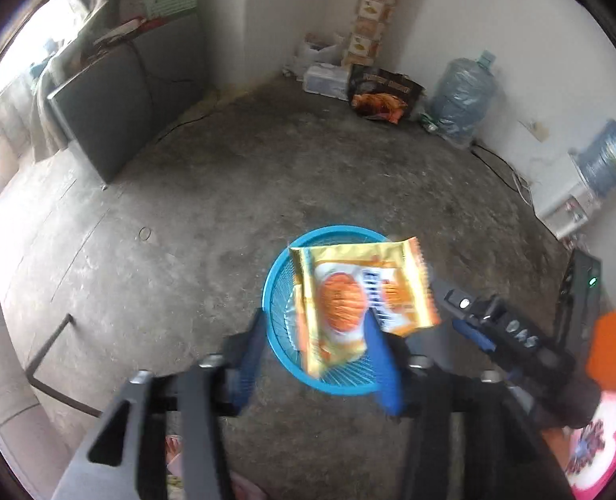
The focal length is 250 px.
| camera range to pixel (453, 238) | 0.67 m. |
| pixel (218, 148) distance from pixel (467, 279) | 0.87 m. |
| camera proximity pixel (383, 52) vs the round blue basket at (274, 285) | The round blue basket at (274, 285). |
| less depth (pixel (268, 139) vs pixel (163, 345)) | Pixel (163, 345). |
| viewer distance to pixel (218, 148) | 0.71 m. |
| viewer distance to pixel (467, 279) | 0.61 m. |
